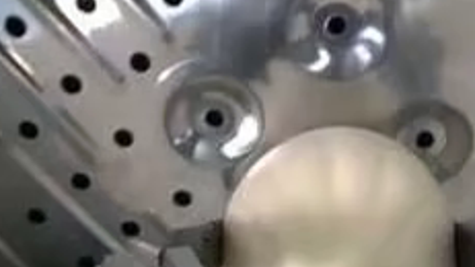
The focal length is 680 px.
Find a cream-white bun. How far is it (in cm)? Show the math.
Pixel: (336, 222)
Endpoints: (227, 214), (449, 214)
Size in pixels = 449 − 227 = 222 px
Physical size ≈ 7.7 cm
Depth = focal length × physical size / size in pixels = 680 × 7.7 / 222 = 23.6 cm
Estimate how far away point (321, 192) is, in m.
0.230
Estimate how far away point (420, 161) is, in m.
0.242
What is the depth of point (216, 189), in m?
0.236
